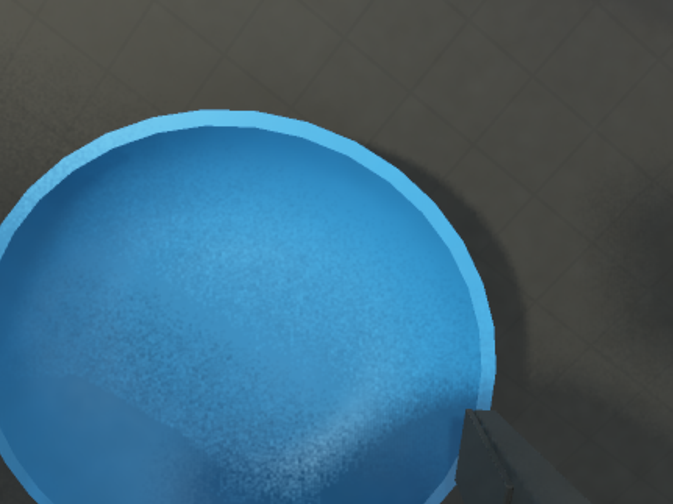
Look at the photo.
The bowl at (230, 348) lies at a distance from the spot at pixel (520, 145) of about 85 millimeters.
A straight line from the spot at pixel (245, 404) to the spot at pixel (664, 203) would be 113 millimeters long.
From the viewpoint of this photo, the bowl at (230, 348) is 153 millimeters away.
